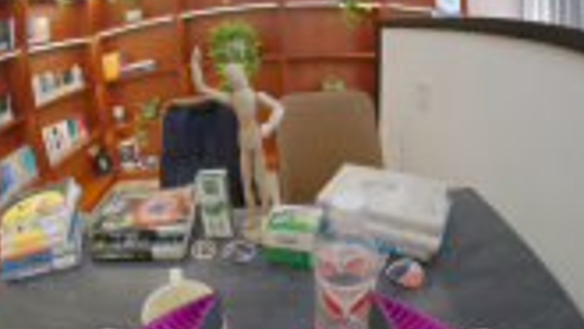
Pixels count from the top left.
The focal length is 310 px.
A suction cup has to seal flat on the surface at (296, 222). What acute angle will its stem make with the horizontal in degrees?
87°

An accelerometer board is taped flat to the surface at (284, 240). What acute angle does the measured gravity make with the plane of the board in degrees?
4°

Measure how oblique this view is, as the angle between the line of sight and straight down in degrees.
65°

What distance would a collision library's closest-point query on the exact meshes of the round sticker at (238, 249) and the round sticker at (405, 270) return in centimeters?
23.6 centimetres

